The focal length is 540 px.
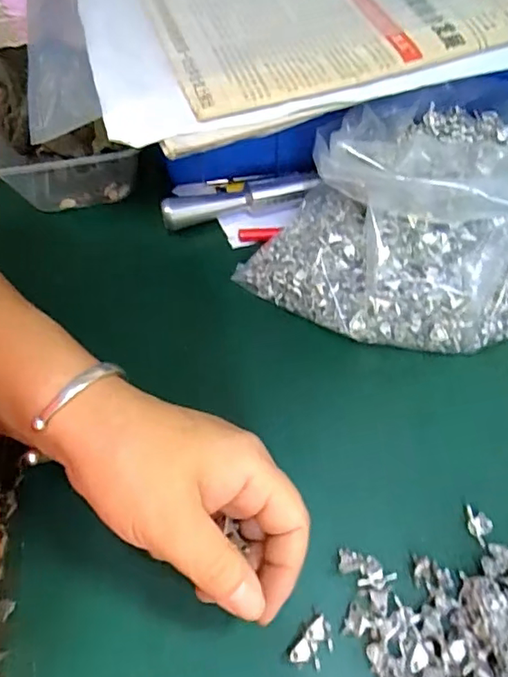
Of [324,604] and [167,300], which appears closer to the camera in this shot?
[324,604]

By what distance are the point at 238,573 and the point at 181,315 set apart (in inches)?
7.52

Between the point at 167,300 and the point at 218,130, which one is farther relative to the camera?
the point at 167,300

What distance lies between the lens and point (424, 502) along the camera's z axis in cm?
29.2

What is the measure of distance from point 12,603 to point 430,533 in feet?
0.67

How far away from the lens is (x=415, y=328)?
1.025 feet

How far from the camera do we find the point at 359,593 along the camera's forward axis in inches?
10.70

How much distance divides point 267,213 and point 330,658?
0.26m

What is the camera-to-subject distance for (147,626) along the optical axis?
0.882 feet

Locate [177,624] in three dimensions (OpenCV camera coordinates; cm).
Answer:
(-3.5, 13.2, 26.9)

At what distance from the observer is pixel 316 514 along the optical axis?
0.981 feet

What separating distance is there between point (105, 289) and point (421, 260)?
0.706ft

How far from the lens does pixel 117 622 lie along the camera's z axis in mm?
270

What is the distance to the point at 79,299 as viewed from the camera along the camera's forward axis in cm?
38.2

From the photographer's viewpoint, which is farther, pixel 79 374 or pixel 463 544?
pixel 463 544

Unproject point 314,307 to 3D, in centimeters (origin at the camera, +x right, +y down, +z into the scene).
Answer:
(3.7, -2.0, 33.4)

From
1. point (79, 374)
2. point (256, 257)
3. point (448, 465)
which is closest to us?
point (79, 374)

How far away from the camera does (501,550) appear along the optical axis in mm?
279

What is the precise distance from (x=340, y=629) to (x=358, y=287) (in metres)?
0.18

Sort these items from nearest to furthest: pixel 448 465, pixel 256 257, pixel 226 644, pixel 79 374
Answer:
pixel 79 374 → pixel 226 644 → pixel 448 465 → pixel 256 257

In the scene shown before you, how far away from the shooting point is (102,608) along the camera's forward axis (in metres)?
0.27

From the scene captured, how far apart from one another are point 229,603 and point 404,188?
0.22m

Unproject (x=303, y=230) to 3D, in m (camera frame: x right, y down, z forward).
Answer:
(0.032, -0.072, 0.350)
